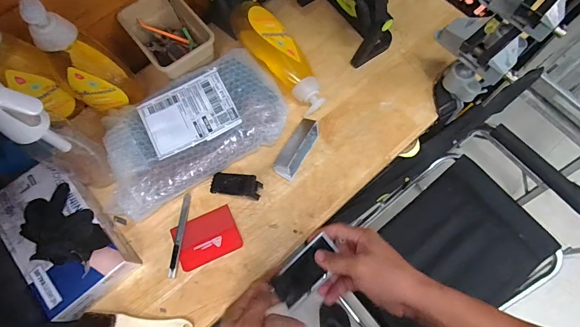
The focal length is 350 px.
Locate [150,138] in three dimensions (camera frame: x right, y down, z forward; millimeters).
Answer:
(-227, -40, 566)

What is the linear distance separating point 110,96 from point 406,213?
89.5cm

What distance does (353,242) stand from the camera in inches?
16.98

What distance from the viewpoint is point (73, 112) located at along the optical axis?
62.2cm

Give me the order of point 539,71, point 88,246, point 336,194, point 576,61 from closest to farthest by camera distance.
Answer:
point 88,246
point 336,194
point 539,71
point 576,61

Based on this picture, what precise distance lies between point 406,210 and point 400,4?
632mm

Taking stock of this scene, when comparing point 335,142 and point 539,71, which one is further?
point 539,71

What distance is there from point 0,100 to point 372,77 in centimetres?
56.7

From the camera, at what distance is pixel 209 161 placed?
55.4 centimetres

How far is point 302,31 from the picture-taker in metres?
0.695

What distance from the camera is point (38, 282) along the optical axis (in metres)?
0.486

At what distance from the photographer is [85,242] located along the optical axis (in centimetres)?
49.9

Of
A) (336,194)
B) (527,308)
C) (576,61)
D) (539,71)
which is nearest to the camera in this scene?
(336,194)

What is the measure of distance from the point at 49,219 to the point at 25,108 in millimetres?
196

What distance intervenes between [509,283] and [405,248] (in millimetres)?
290

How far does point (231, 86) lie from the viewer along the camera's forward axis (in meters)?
0.590

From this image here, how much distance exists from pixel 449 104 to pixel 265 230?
0.413m

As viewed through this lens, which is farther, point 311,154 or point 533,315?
point 533,315

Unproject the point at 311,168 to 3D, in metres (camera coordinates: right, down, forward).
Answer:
(0.037, 0.009, 0.601)

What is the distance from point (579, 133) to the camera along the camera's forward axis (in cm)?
102.0

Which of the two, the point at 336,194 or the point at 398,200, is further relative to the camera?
the point at 398,200

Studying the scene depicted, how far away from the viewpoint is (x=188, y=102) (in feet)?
1.934

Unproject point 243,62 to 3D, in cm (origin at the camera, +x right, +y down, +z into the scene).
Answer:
(-8.2, -17.7, 61.1)
